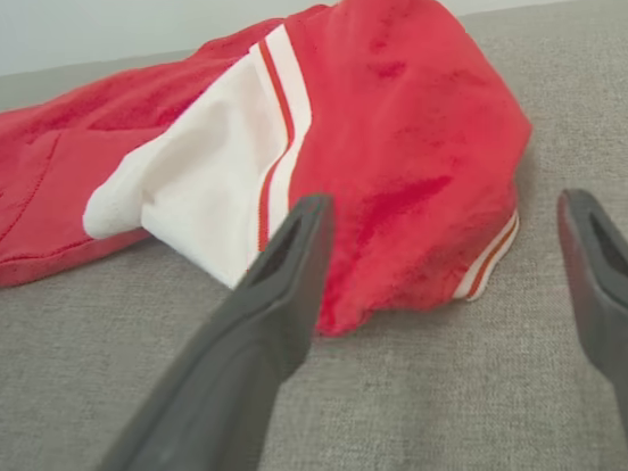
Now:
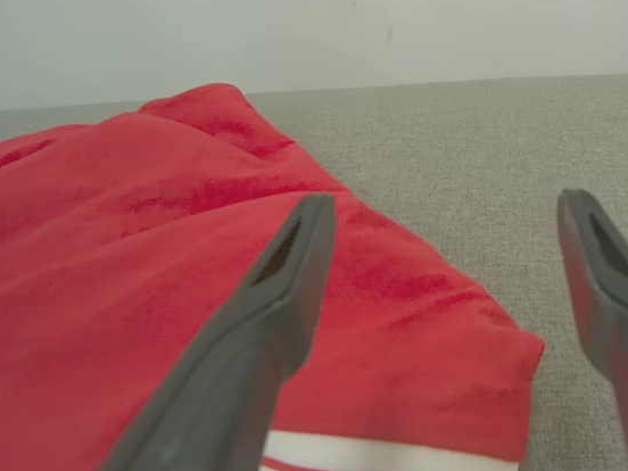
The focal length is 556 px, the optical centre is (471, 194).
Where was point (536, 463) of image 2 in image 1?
out of view
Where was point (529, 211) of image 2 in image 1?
out of view
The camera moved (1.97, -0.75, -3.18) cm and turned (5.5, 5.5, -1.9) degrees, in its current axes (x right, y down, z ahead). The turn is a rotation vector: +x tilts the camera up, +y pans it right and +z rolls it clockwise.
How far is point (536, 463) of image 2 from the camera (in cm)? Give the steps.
Match in image 1: out of view, so can't triangulate
Estimated depth ≈ 18.0 cm
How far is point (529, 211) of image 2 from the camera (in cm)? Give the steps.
Match in image 1: out of view, so can't triangulate
Estimated depth ≈ 28.4 cm
